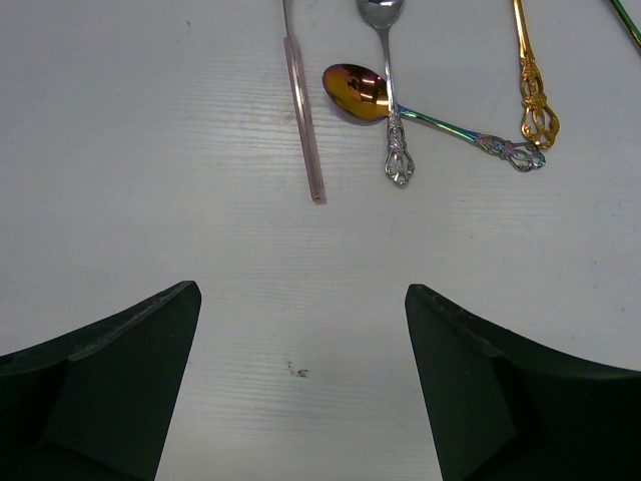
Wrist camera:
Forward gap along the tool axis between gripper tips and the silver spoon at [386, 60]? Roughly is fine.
19 cm

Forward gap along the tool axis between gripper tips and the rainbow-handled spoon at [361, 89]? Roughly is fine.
16 cm

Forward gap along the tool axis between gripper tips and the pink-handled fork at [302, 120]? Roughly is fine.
16 cm

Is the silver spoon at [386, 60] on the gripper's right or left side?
right

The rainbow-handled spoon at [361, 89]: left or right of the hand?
right

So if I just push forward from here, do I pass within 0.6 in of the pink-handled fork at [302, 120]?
no

